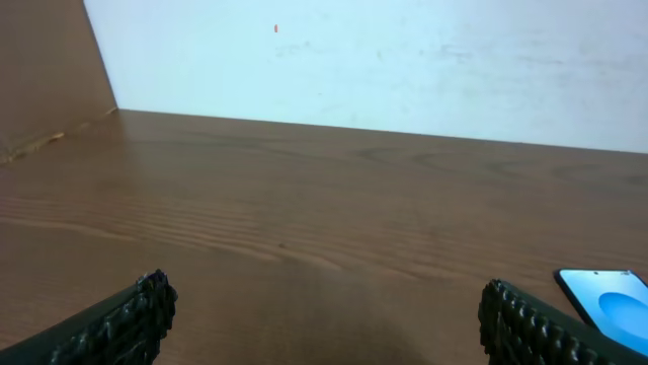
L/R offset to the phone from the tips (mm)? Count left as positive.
-252
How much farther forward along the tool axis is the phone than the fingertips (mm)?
149
